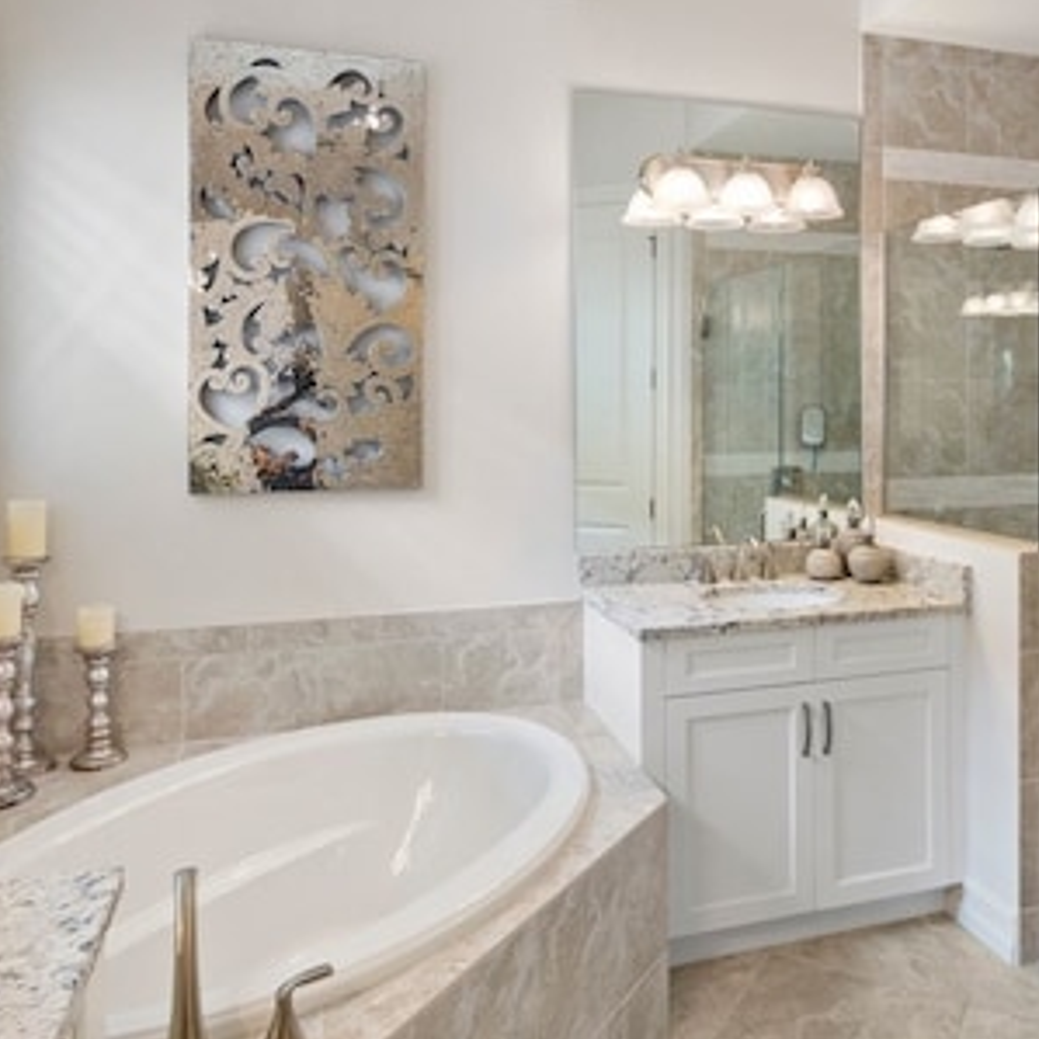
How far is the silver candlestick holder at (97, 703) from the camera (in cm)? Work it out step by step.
Edges: (97, 650), (97, 772)
True span ≈ 29.3 cm
Span in the image = 772 − 650 = 122 px
Focal length ≈ 950 px
Depth = focal length × true span ÷ span in the image = 950 × 29.3 ÷ 122 = 228.2 cm
